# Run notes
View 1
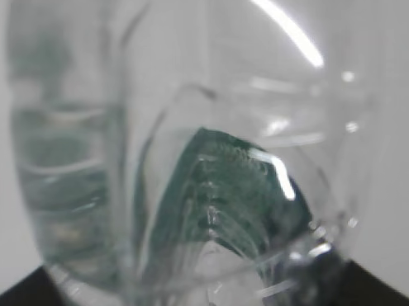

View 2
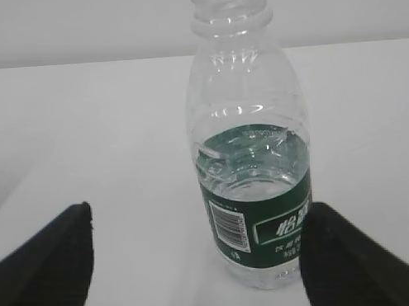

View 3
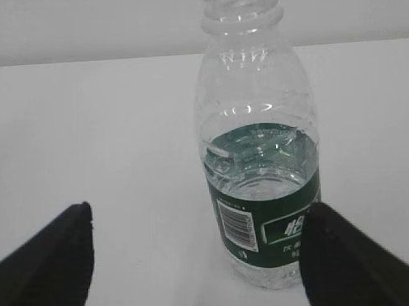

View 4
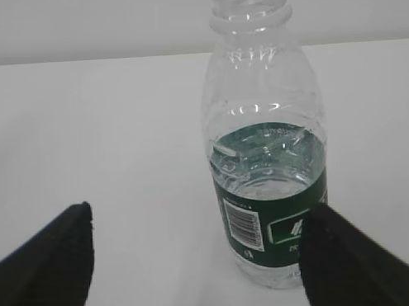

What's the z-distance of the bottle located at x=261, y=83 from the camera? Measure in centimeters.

16.1 centimeters

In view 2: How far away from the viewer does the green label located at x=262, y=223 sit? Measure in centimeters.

18.5 centimeters

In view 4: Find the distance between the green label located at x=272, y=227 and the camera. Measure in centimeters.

18.6 centimeters

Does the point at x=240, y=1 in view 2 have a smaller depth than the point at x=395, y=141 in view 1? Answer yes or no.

yes

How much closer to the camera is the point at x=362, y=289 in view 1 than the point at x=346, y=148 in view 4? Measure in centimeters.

23.2 centimeters

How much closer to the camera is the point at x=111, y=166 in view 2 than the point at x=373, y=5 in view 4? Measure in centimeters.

10.5 centimeters

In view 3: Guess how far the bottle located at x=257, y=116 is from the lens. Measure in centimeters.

16.5 centimeters

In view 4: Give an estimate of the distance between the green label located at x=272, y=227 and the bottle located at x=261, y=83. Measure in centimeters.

6.7 centimeters

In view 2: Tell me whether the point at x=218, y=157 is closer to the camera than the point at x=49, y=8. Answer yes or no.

yes

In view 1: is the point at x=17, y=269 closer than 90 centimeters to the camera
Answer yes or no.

yes

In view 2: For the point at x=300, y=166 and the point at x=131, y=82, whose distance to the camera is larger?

the point at x=131, y=82

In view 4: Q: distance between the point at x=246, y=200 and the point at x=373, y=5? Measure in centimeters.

36.9 centimeters

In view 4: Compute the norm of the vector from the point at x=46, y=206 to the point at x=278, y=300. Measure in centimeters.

19.4 centimeters

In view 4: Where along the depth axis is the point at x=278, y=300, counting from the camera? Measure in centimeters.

22.2 centimeters

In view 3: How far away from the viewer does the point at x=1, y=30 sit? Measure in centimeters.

57.9 centimeters

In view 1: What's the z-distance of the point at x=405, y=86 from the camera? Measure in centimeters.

33.8 centimeters

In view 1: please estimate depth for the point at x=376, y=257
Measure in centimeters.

34.3 centimeters

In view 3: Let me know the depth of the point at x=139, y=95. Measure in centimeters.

44.1 centimeters

